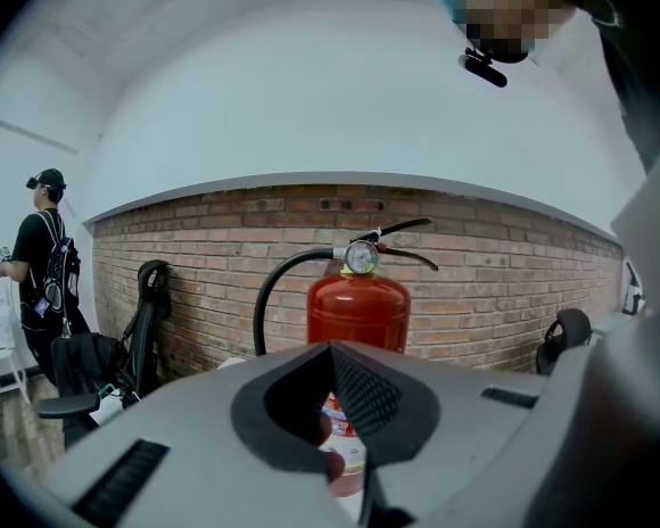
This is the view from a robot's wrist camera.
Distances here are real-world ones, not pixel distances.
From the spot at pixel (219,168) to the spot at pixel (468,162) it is 80.9 cm.
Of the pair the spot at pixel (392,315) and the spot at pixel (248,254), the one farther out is the spot at pixel (248,254).
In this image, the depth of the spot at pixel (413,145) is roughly 41.1 cm.
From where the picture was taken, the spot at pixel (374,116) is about 41.6 cm away.
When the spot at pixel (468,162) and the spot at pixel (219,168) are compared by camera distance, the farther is the spot at pixel (219,168).
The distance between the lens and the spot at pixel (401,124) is 41.0 cm.
